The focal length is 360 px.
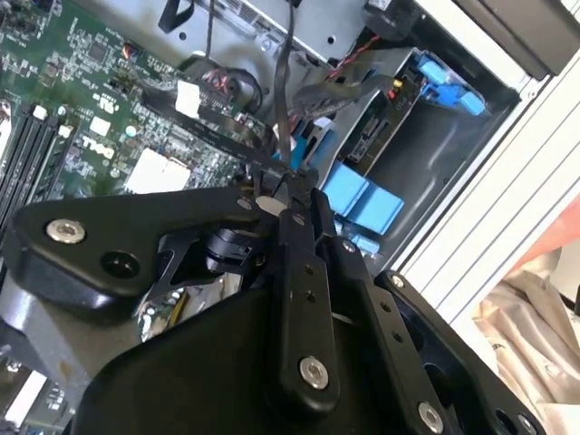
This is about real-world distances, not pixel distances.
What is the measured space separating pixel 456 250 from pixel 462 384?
0.397 m

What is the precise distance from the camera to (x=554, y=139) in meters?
0.407

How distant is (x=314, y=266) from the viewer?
9.6 centimetres

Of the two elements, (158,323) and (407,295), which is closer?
(407,295)

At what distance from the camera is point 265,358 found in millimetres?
70

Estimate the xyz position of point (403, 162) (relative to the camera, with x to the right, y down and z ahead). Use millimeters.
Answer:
(87, -41, 273)

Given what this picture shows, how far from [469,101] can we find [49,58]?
303 millimetres

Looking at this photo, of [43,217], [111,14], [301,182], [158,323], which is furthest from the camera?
[158,323]

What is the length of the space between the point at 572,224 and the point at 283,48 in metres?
0.560

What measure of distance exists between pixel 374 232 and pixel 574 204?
47.8 centimetres

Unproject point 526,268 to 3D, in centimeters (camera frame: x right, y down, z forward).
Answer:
(52.9, 11.6, 79.3)

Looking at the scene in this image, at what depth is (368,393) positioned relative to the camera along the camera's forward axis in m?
0.074

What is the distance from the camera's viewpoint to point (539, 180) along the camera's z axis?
0.429 metres

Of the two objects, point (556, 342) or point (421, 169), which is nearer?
point (421, 169)

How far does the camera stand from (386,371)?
0.240 feet

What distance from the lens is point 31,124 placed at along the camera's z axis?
28.0 cm

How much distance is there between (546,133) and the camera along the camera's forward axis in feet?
1.321
